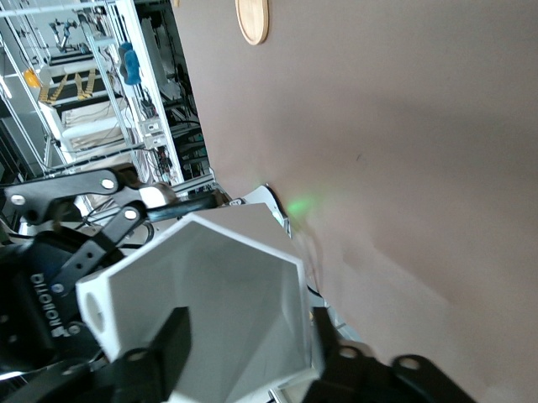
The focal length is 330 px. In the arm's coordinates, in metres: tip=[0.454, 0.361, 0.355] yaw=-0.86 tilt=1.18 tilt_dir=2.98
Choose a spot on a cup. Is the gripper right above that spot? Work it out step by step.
Cup: pixel (228, 294)
Where the gripper would land: (288, 301)
Offset right in the image ≈ -0.024 m
Offset up in the image ≈ -0.008 m (as if seen from straight overhead; perspective puts the point's pixel above the landing spot)
Image right, in the arm's axes = (cos(yaw), sin(yaw)) = (cos(-0.86), sin(-0.86)) = (0.652, -0.758)
Image up, in the arm's axes = (-sin(yaw), cos(yaw)) = (0.758, 0.652)
Move = offset right · image right + offset up · image up = -0.024 · (0.652, -0.758) + (-0.008) · (0.758, 0.652) = (-0.022, 0.013) m
New position = tip + move = (0.454, 0.361) + (-0.022, 0.013) = (0.432, 0.374) m
Distance to move = √((-0.022)² + 0.013²) = 0.026 m
Lined up (within 0.02 m)? 0.026 ≥ 0.02, so no
